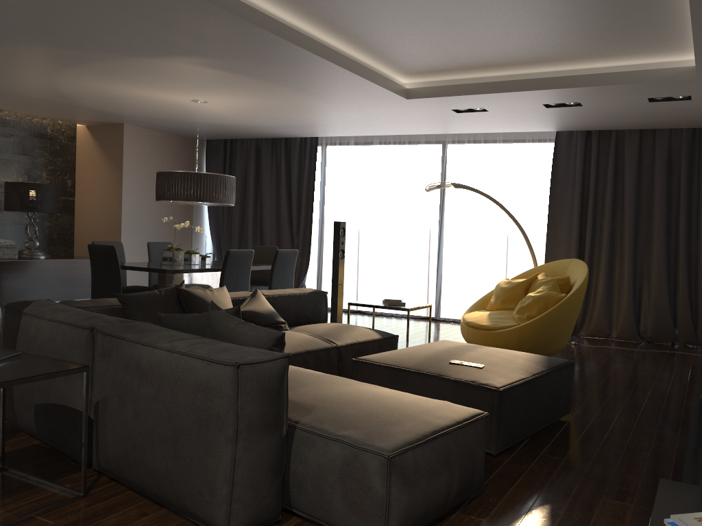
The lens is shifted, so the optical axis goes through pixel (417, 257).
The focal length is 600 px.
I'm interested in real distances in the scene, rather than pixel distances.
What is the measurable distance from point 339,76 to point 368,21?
892 mm

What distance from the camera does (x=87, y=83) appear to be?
19.1 ft

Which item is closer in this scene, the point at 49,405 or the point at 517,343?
the point at 49,405

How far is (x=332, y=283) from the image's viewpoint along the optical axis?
555 cm

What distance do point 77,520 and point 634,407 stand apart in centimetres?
349

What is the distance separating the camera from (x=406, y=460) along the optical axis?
222 centimetres

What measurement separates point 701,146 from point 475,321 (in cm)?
340

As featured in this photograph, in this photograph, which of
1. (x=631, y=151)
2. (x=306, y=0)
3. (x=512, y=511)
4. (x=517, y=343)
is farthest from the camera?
(x=631, y=151)

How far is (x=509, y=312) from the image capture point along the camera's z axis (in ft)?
19.1

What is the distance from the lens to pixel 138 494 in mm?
2603

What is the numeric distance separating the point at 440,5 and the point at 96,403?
10.1 ft

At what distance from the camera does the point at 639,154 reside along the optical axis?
7.09m

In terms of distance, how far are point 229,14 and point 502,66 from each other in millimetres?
2474

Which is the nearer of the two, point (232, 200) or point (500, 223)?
point (232, 200)

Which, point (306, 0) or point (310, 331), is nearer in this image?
point (306, 0)

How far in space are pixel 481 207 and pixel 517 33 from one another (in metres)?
3.84

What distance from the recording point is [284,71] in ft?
16.6

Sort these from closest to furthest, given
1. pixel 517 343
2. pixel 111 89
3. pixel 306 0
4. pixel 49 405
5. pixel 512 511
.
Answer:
pixel 512 511
pixel 49 405
pixel 306 0
pixel 517 343
pixel 111 89

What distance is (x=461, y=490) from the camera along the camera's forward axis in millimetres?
2507

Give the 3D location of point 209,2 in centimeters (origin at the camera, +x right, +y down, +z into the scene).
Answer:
(-124, -152, 359)

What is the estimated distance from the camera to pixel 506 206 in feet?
26.2

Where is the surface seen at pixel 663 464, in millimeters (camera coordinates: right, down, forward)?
(1315, 1109, 3228)

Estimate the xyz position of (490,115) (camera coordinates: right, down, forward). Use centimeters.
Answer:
(79, -153, 651)
